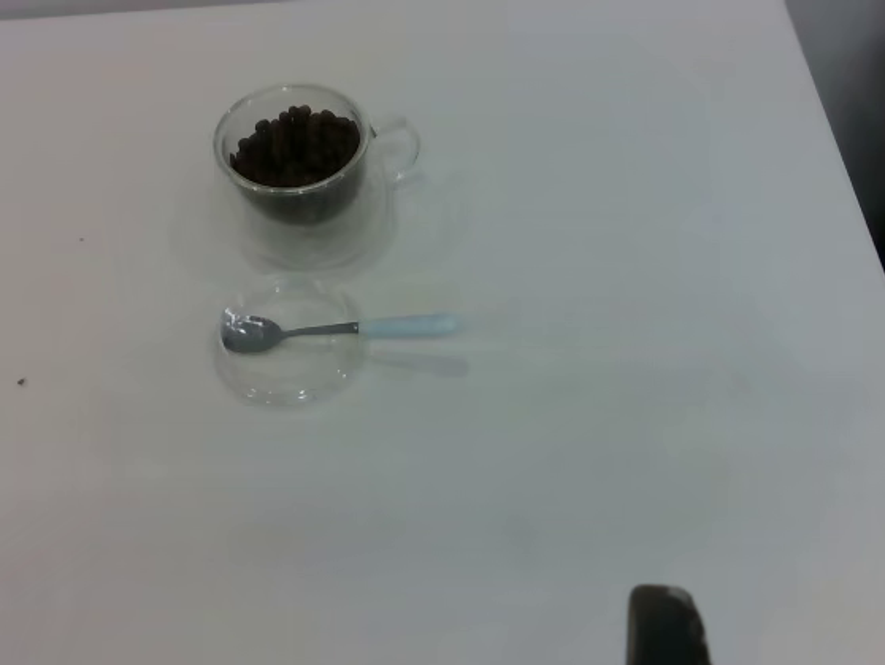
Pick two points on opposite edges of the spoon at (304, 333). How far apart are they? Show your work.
Physical size ≈ 13.2 cm
Edge pixels: (221, 333), (449, 333)
Size in pixels = 449 − 221 = 228 px
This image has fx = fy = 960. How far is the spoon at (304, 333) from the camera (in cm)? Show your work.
Depth = focal length × physical size / size in pixels = 960 × 13.2 / 228 = 55.6 cm
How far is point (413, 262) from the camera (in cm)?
59.6
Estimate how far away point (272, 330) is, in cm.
56.8
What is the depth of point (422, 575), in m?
0.490
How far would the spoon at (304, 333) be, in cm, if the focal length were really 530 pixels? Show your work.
Depth = focal length × physical size / size in pixels = 530 × 13.2 / 228 = 30.7 cm
